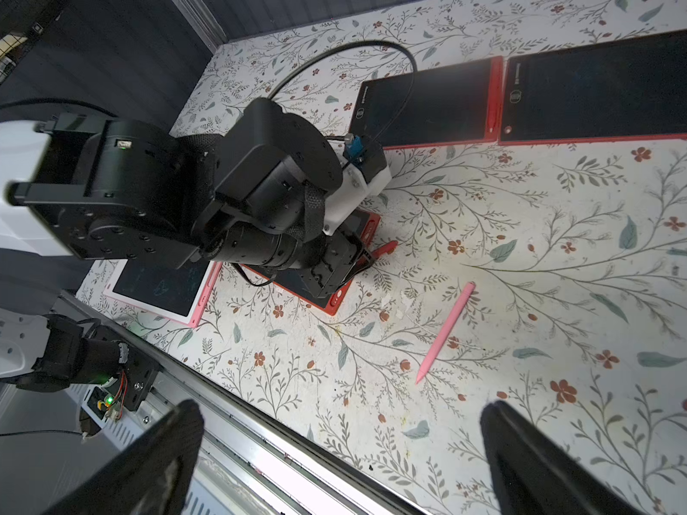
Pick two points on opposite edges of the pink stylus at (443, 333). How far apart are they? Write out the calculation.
Real span ≈ 12.1 cm
Opposite edges: (415, 383), (472, 282)
Span in pixels = sqrt((472 - 415)^2 + (383 - 282)^2) = 116 px
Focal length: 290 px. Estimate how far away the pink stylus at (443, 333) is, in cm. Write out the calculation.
Distance = focal length * real span / span in pixels = 290 * 12.1 / 116 = 30.2 cm
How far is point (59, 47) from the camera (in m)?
0.569
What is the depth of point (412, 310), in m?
0.338
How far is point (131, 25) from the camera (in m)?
0.659
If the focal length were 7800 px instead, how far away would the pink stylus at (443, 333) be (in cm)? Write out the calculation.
Distance = focal length * real span / span in pixels = 7800 * 12.1 / 116 = 813.6 cm
